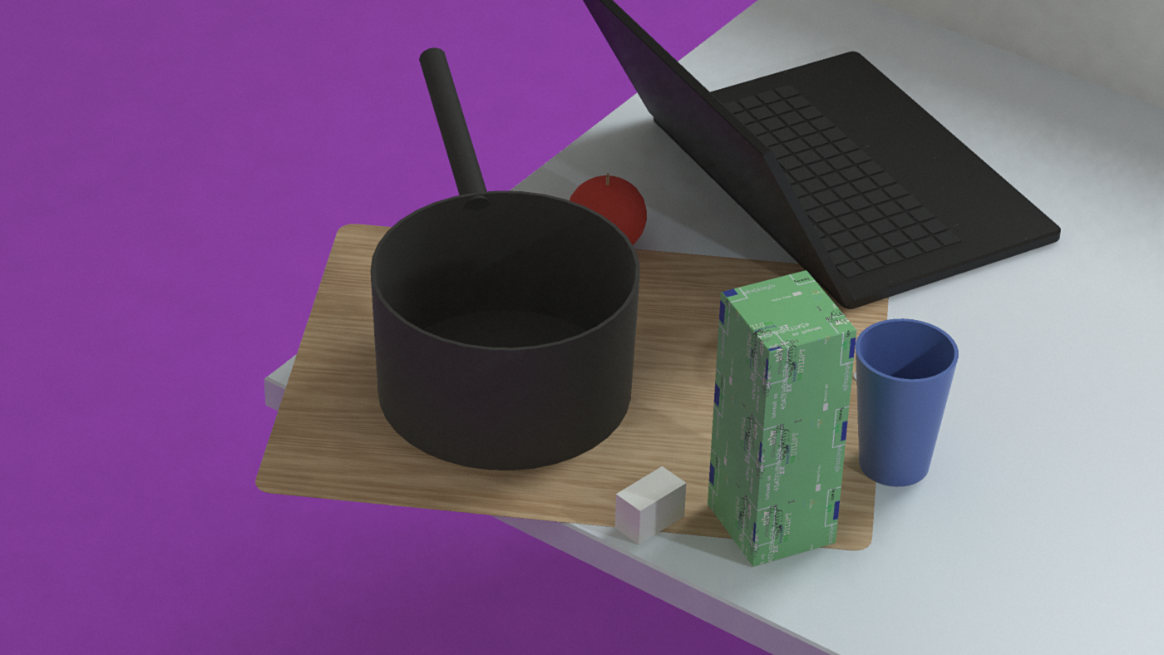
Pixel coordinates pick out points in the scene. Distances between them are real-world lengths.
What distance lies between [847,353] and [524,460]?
28.7cm

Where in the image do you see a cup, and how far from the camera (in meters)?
[901, 397], 2.089 meters

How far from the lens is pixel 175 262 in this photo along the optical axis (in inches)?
136.54

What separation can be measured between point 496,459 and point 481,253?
0.646ft

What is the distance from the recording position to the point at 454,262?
89.24 inches

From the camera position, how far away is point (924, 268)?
7.707ft

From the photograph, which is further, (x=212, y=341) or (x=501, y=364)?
(x=212, y=341)

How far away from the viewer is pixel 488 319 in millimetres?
2295

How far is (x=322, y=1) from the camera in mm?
3948

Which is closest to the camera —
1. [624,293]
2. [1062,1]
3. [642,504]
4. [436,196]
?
[642,504]

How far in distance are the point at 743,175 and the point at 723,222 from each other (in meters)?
0.10

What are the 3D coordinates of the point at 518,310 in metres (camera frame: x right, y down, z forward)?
(-0.050, -0.013, 2.305)

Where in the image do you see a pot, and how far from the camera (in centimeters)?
[501, 299], 229.9 centimeters

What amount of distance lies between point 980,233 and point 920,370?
272mm

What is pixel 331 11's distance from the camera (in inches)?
154.63

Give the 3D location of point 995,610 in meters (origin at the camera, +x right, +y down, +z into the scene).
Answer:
(0.290, 0.199, 2.048)

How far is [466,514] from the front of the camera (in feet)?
10.23

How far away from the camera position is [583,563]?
3060 mm
